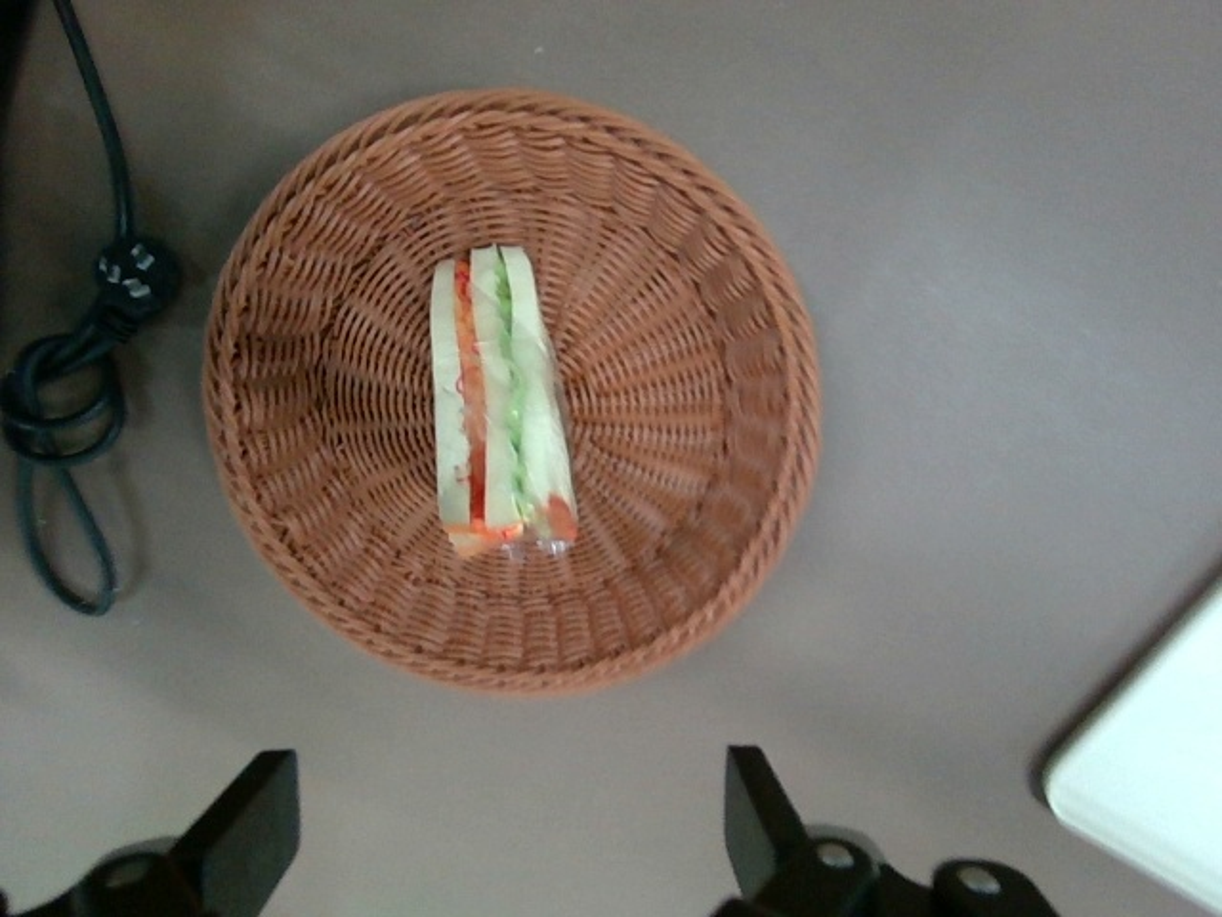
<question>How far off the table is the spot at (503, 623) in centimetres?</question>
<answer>2.7</answer>
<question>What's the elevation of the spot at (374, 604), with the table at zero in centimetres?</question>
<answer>4.0</answer>
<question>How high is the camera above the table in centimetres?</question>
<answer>39.6</answer>
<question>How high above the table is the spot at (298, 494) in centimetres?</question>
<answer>3.5</answer>
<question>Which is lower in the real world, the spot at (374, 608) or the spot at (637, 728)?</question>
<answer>spot at (637, 728)</answer>
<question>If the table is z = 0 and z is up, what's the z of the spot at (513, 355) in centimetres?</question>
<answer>7.9</answer>
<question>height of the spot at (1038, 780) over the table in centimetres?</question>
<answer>0.0</answer>
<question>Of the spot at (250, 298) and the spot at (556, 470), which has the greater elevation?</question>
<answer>spot at (556, 470)</answer>
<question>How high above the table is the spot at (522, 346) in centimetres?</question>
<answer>7.5</answer>
